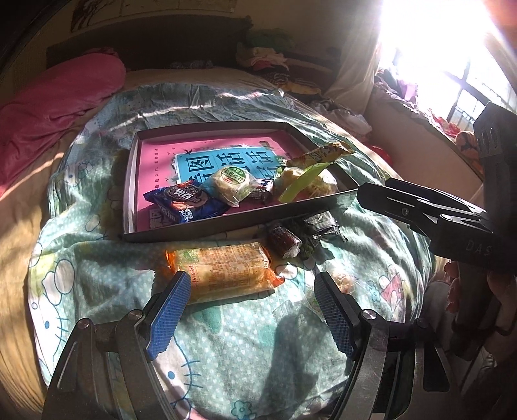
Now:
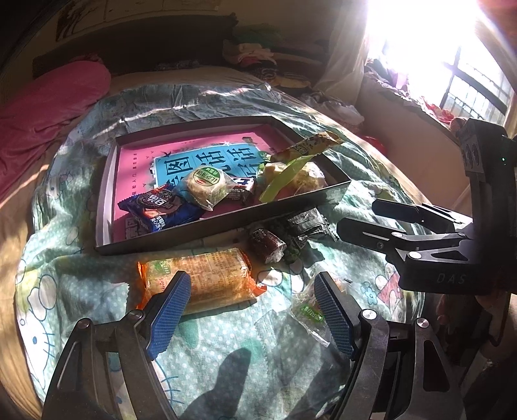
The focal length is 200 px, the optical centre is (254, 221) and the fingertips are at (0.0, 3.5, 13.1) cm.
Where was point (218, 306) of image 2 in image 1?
[241, 294]
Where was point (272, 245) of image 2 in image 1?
[290, 241]
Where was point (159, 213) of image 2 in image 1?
[187, 205]
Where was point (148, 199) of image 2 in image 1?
[175, 192]
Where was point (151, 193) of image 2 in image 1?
[177, 187]
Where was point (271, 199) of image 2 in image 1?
[290, 200]
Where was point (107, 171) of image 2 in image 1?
[130, 163]
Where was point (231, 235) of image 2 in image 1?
[252, 230]
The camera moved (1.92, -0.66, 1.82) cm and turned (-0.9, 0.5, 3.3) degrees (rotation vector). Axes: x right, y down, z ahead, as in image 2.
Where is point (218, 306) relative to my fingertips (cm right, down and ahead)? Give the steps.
In image 1: (241, 294)
Lens distortion: too large to triangulate
Depth ≈ 14.8 cm
Right of the camera ≈ -2.8 cm
Down from the camera ≈ 6.8 cm
From the fingertips = (right, down, depth) − fingertips = (-2.8, 6.8, 14.8) − (0.0, 3.5, 13.1) = (-2.8, 3.3, 1.7) cm
Between the fingers? no
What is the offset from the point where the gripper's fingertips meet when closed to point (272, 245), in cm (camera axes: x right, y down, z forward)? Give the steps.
In image 1: (290, 241)
Lens distortion: small
With the camera's turn undone = (290, 241) rotated by (0.9, -0.5, -3.3) degrees = (289, 236)
Disparity in x = 289 − 272 = 17 px
Pixels from centre = 289 − 254 = 35 px
Depth = (focal length × move right − pixels from centre × move ahead) ÷ disparity = (200 × 1.92 − 35 × 1.82) ÷ 17 = (384 − 63.7) ÷ 17 = 320.3 ÷ 17 = 18.8 cm
Right of the camera = (x − centre x) × depth ÷ focal length = (272 − 254) × 18.8 ÷ 200 = 1.7 cm
Down from the camera = (y − centre y) × depth ÷ focal length = (245 − 221) × 18.8 ÷ 200 = 2.3 cm
From the fingertips = (right, down, depth) − fingertips = (1.7, 2.3, 18.8) − (0.0, 3.5, 13.1) = (1.7, -1.2, 5.7) cm
Between the fingers? no
